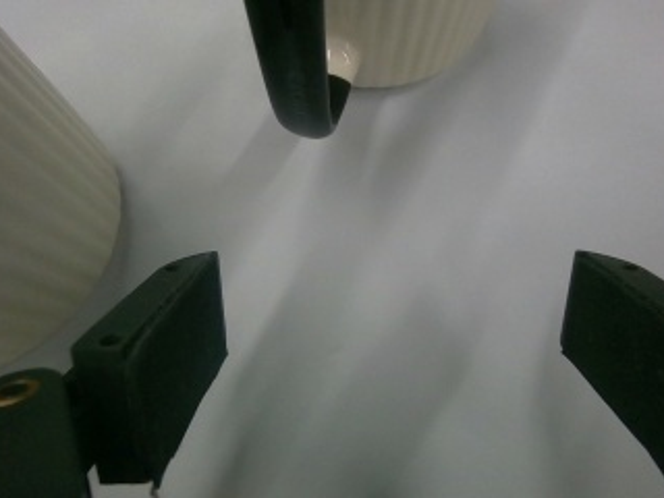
Compute the depth of the spot at pixel 579,355 in camera coordinates. (in metres) A rough figure will do. Leave out the unit.
0.09

I'd like to know how much farther the spot at pixel 328,146 is than the spot at pixel 28,436 from where the camera is. (in metres) A rough figure will do. Leave out the unit.
0.09

Give me the direct distance from the spot at pixel 212,106 to the spot at pixel 295,235. (in metres) A rough figure will do. Leave out the unit.
0.05

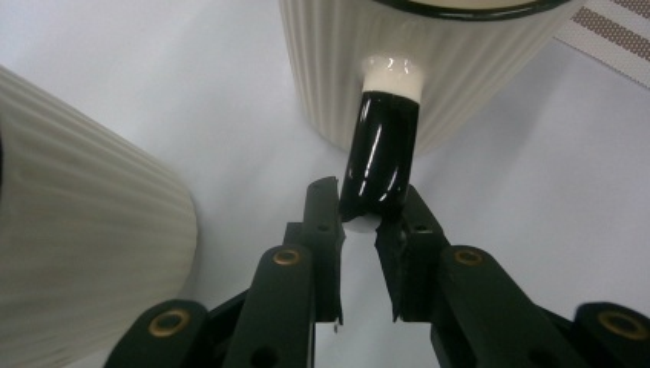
Compute the depth of the spot at pixel 196,121 in camera coordinates. (in metres) A rough figure will do. Leave out the unit.
0.17

I'd like to know how much farther the spot at pixel 584,169 is than the spot at pixel 433,117 from where the camera is. (in metres) A rough figure will do. Leave out the unit.
0.07

Give me the direct distance from the spot at pixel 353,89 to the spot at pixel 433,117. (in metres) A rough figure will do. Leave out the unit.
0.02

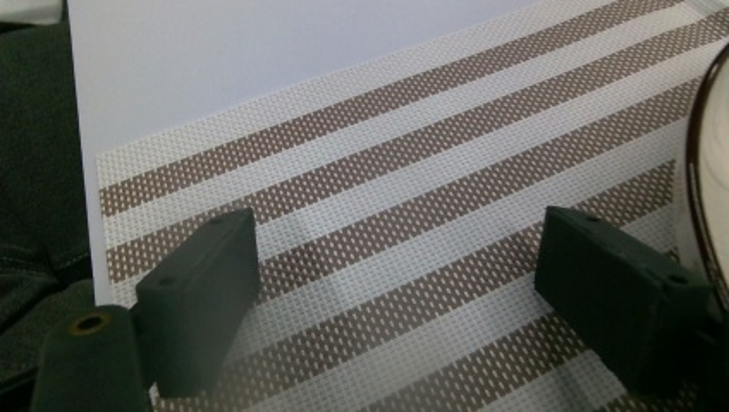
Compute the depth of the spot at pixel 332,395 in camera coordinates. (in metres) A rough figure will do. Leave out the unit.
0.09

I'd like to know how much farther the spot at pixel 40,169 is than the spot at pixel 676,109 from where the camera is. (in metres) A rough figure will do. Leave out the unit.
0.10

Give me the direct distance from the spot at pixel 444,217 to the spot at pixel 496,64. (in metres) A rough figure will do. Leave out the unit.
0.07

